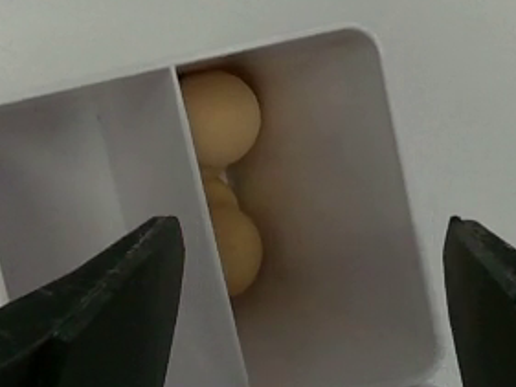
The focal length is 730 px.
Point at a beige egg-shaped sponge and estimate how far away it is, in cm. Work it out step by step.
Location: (239, 244)
Endpoints: (230, 206), (249, 287)
Span in pixels = √((249 - 230)² + (287 - 206)²) = 83 px
Real span ≈ 2.8 cm
Depth = focal length × real span / span in pixels = 730 × 2.8 / 83 = 24.6 cm
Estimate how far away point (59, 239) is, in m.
0.270
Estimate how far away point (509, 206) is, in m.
0.370
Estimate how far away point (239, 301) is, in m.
0.261
